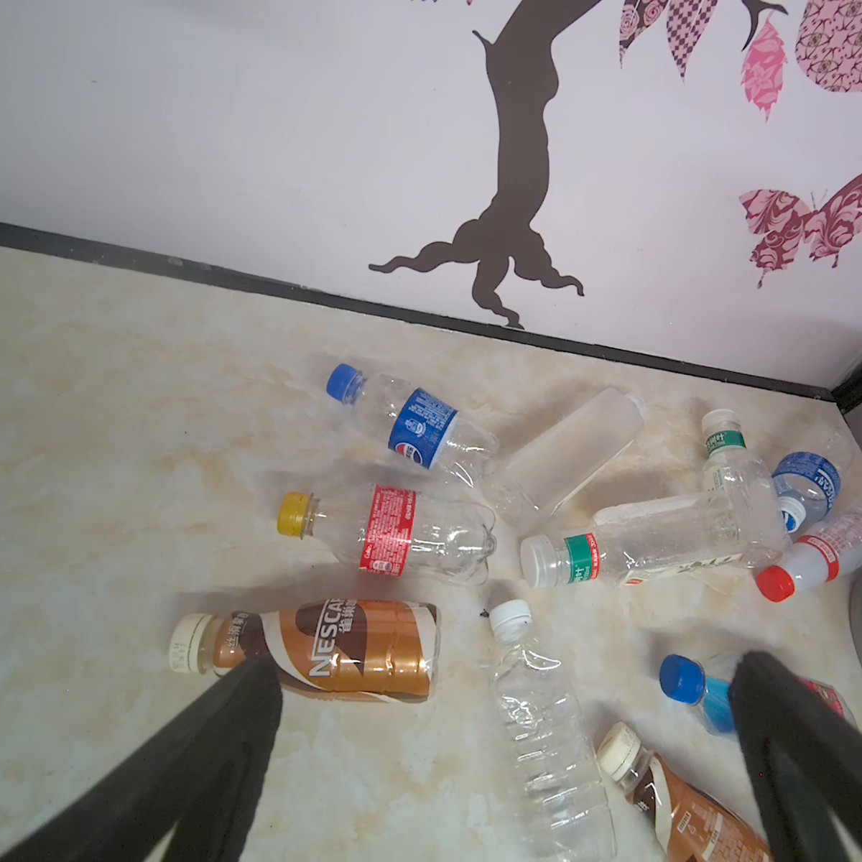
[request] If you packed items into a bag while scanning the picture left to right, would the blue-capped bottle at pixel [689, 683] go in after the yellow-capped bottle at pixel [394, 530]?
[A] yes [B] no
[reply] [A] yes
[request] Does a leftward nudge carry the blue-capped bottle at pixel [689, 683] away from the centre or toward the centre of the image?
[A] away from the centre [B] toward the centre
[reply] [B] toward the centre
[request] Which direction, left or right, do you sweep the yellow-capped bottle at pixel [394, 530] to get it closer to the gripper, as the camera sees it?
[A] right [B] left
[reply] [A] right
